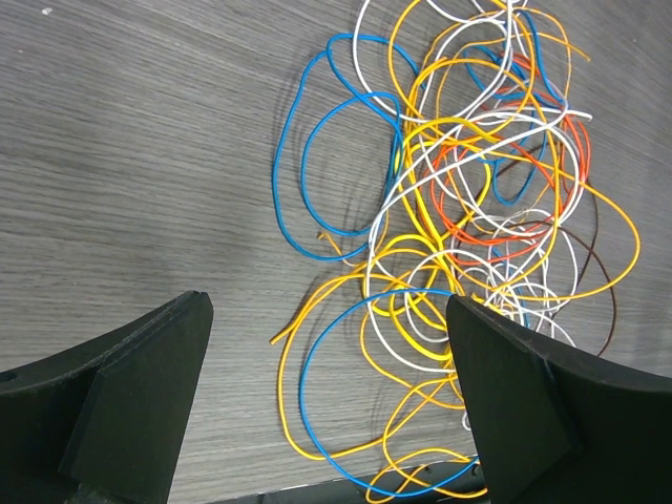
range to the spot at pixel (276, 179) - 0.212 m
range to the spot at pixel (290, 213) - 0.219 m
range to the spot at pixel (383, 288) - 0.254 m
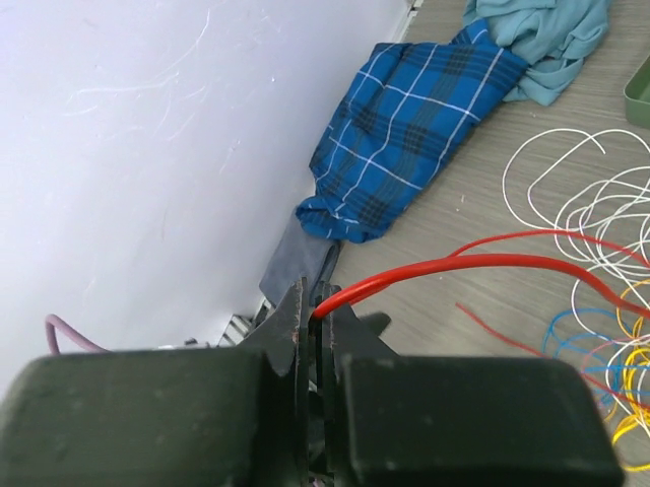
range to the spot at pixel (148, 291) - 0.651 m
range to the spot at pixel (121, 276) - 0.609 m
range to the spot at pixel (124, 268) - 0.607 m
